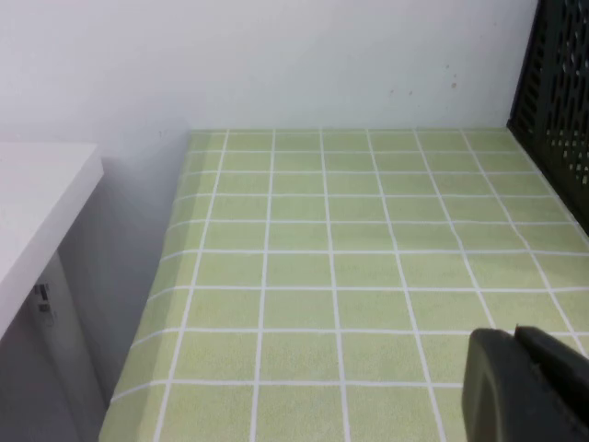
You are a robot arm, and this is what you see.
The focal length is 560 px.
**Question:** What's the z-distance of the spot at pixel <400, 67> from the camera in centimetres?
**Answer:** around 55.5 centimeters

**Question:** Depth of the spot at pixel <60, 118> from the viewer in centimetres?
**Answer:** around 57.4 centimeters

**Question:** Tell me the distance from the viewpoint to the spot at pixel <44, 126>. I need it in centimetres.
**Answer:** around 57.9 centimeters

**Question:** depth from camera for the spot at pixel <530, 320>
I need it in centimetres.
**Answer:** around 35.5 centimeters

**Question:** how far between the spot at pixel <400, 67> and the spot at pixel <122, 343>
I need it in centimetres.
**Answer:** around 51.0 centimeters

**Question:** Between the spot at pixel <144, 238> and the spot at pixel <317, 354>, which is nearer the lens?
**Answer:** the spot at pixel <317, 354>

